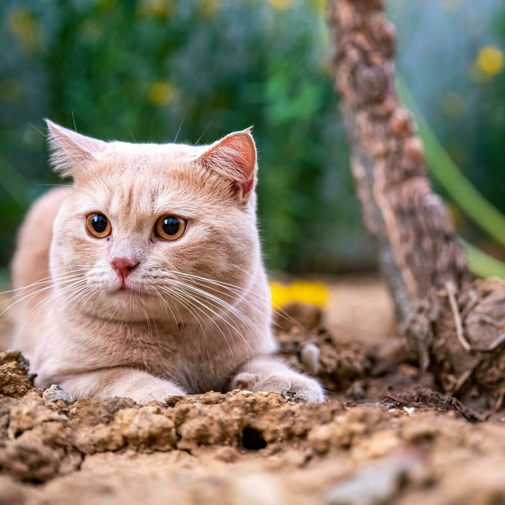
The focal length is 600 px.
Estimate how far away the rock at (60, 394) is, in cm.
199.2
